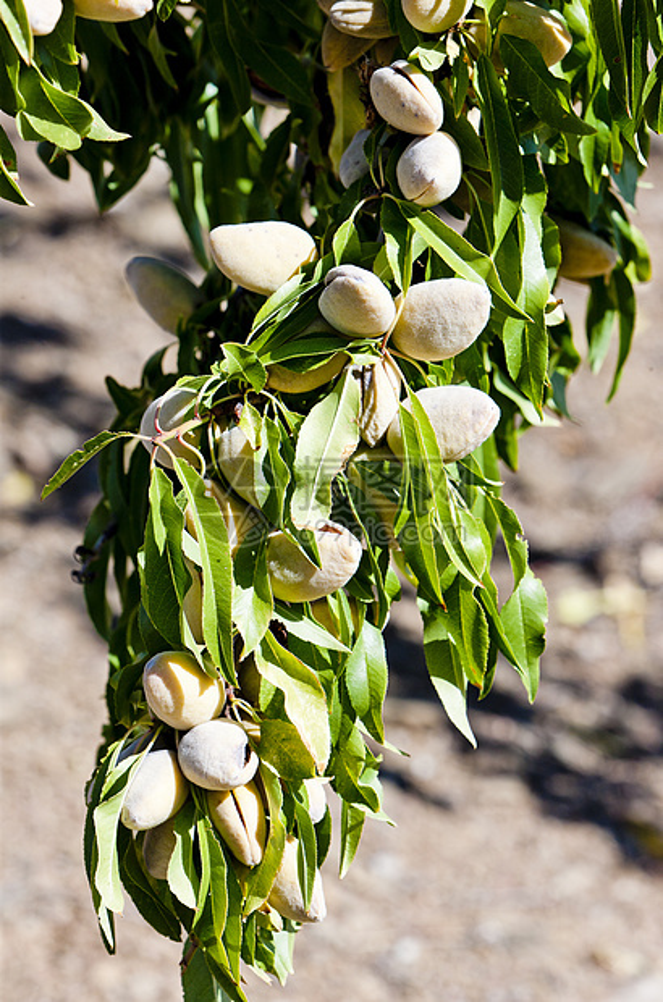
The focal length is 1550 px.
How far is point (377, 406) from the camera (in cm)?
55.4
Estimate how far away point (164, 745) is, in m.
0.57
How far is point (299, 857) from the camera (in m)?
0.57
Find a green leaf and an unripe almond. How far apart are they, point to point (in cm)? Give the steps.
Green leaf: at (212, 569), depth ~ 53.4 cm
Unripe almond: at (451, 419), depth ~ 55.9 cm
Difference across the image ~ 10.0 cm
Depth difference = 55.9 - 53.4 = 2.5 cm
Total distance = sqrt(difference across the image**2 + depth difference**2) = sqrt(10.0**2 + 2.5**2) = 10.3 cm
